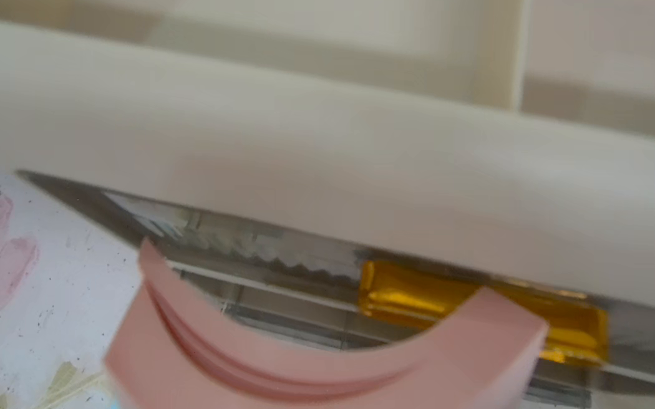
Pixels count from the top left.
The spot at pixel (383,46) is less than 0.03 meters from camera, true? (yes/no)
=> No
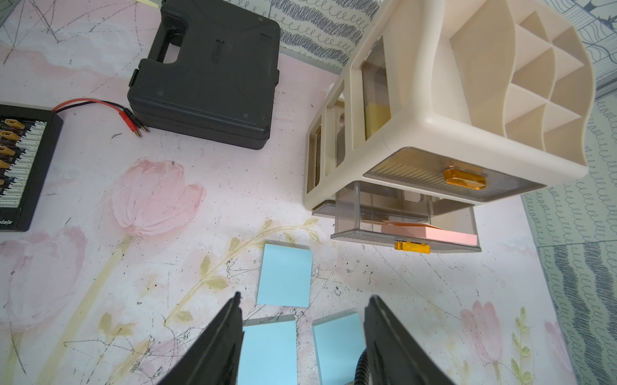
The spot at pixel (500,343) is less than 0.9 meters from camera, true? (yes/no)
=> Yes
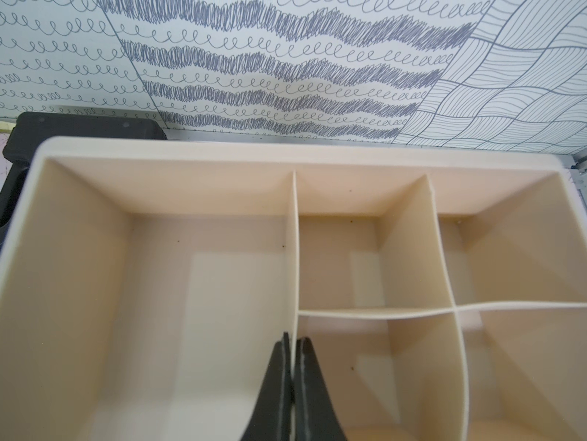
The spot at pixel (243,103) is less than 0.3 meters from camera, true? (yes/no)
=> No
